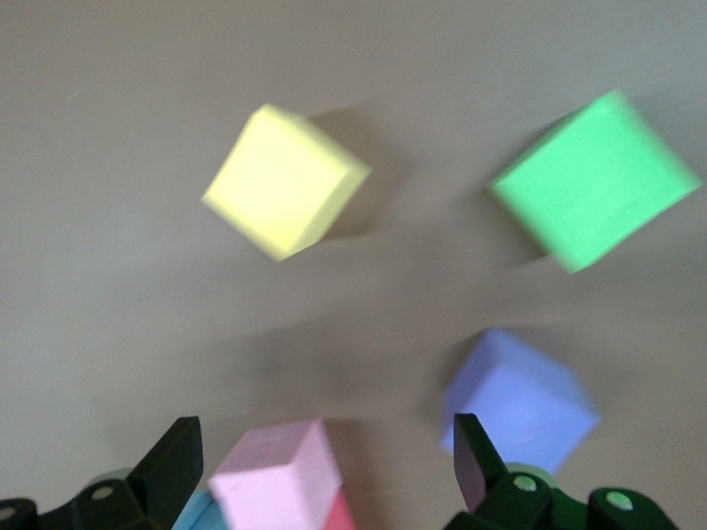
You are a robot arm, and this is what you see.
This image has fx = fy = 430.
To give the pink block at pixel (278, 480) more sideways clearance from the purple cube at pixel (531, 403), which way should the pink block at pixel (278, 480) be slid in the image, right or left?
Left
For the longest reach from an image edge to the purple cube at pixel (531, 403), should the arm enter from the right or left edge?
Left
